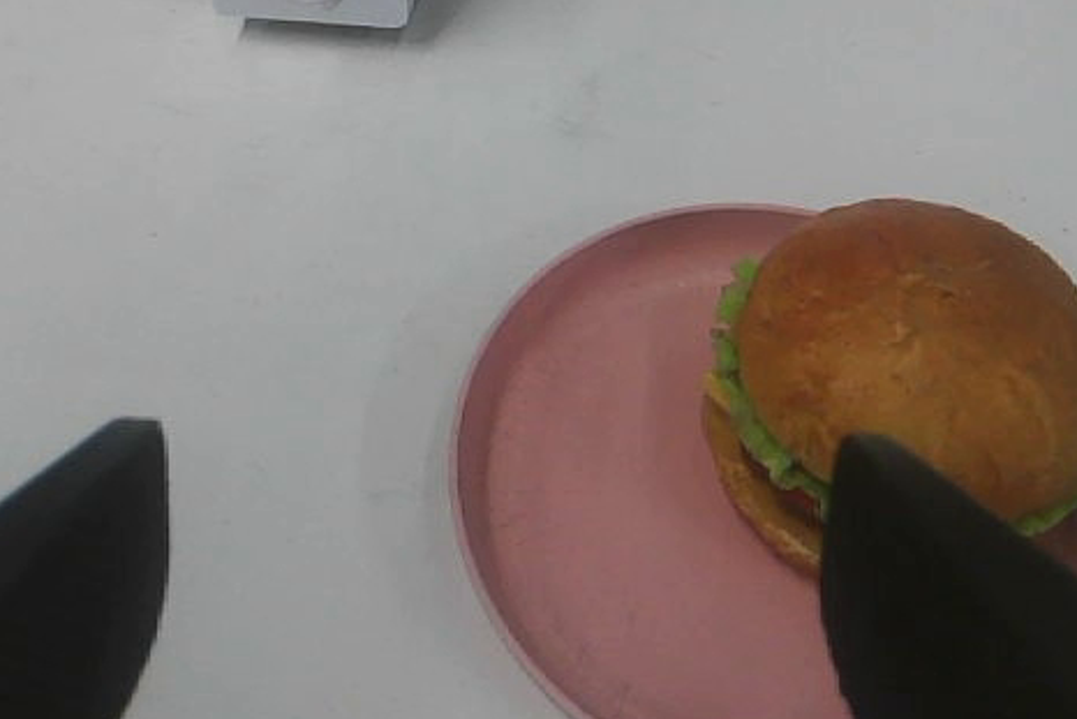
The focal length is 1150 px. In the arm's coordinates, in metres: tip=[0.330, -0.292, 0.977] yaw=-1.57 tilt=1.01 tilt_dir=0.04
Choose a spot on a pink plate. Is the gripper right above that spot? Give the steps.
Pink plate: at (604, 528)
Going straight down, the gripper lands: below the image
Error right in the image ≈ 0.022 m
Error up in the image ≈ 0.096 m
Image right, in the arm's axes = (cos(yaw), sin(yaw)) = (cos(-1.57), sin(-1.57)) = (0.001, -1.000)
Image up, in the arm's axes = (-sin(yaw), cos(yaw)) = (1.000, 0.001)
Move = error right × image right + error up × image up = 0.022 × (0.001, -1.000) + 0.096 × (1.000, 0.001) = (0.096, -0.022) m
Target = tip + move = (0.330, -0.292) + (0.096, -0.022) = (0.426, -0.314) m
Distance to move = √(0.096² + (-0.022)²) = 0.098 m
Lined up (within 0.02 m)? 0.098 ≥ 0.02, so no
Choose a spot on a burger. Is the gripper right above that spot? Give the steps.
Burger: at (914, 357)
Going straight down, the gripper lands: below the image
Error right in the image ≈ 0.102 m
Error up in the image ≈ 0.105 m
Image right, in the arm's axes = (cos(yaw), sin(yaw)) = (cos(-1.57), sin(-1.57)) = (0.001, -1.000)
Image up, in the arm's axes = (-sin(yaw), cos(yaw)) = (1.000, 0.001)
Move = error right × image right + error up × image up = 0.102 × (0.001, -1.000) + 0.105 × (1.000, 0.001) = (0.105, -0.102) m
Target = tip + move = (0.330, -0.292) + (0.105, -0.102) = (0.435, -0.394) m
Distance to move = √(0.105² + (-0.102)²) = 0.146 m
Lined up (within 0.02 m)? 0.146 ≥ 0.02, so no
